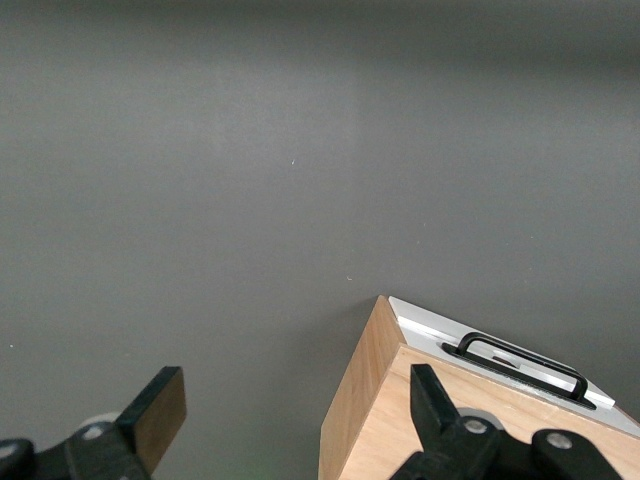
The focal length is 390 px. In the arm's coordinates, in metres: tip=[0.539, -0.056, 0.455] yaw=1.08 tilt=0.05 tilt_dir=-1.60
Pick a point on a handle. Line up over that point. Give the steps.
Handle: pixel (472, 337)
Spot straight below the gripper: (329, 251)
Error right in the picture ~ 0.177 m
Error up in the picture ~ -0.089 m
Picture right, in the arm's axes = (cos(yaw), sin(yaw)) = (cos(1.08), sin(1.08)) = (0.471, 0.882)
Picture up, in the arm's axes = (-sin(yaw), cos(yaw)) = (-0.882, 0.471)
Move = error right * picture right + error up * picture up = 0.177 * (0.471, 0.882) + (-0.089) * (-0.882, 0.471) = (0.162, 0.114) m
New position = tip + move = (0.539, -0.056) + (0.162, 0.114) = (0.701, 0.058) m
Length of the move = sqrt(0.162**2 + 0.114**2) = 0.198 m
Lined up before the move (within 0.02 m)? 0.198 >= 0.02, so no
